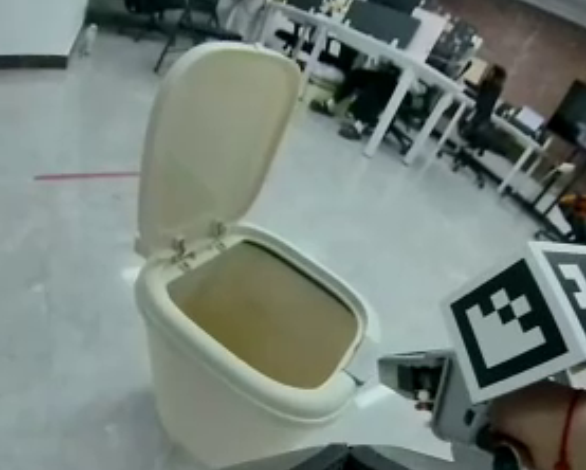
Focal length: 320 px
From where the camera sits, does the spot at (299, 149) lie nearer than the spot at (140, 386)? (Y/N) N.
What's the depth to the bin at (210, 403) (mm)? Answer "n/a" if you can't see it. 323
